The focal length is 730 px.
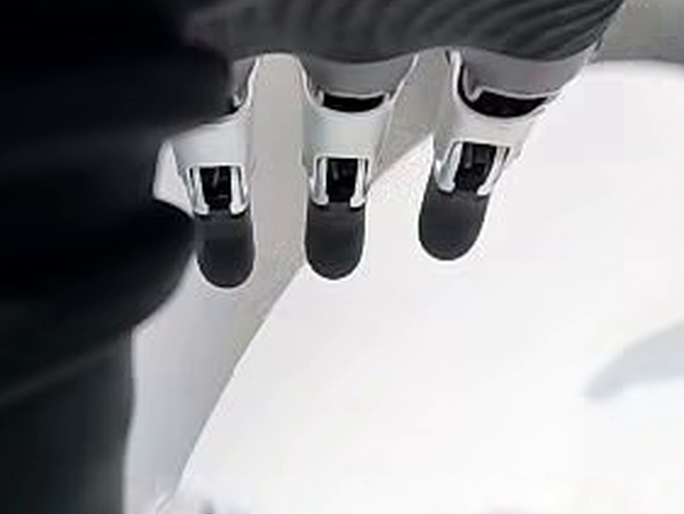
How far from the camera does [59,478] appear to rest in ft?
0.180

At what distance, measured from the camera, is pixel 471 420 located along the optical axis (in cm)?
31.7

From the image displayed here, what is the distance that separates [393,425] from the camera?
36.4 centimetres

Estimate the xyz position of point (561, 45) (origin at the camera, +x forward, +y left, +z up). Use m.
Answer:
(0.091, -0.026, 0.025)

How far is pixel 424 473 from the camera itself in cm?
32.3

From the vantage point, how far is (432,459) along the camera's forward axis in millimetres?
325

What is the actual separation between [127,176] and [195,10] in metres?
0.016

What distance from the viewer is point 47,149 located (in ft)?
0.157

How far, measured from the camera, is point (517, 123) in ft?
0.437

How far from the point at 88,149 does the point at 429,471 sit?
29.6 cm

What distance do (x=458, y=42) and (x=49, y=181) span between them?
0.172 ft

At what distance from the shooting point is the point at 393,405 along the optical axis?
1.225 feet

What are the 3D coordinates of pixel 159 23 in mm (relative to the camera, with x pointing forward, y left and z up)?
(54, 13, 17)

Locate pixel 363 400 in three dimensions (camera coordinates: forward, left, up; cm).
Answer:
(39.8, -1.1, -7.9)

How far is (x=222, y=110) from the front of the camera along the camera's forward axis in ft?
0.210

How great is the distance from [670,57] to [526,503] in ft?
0.655
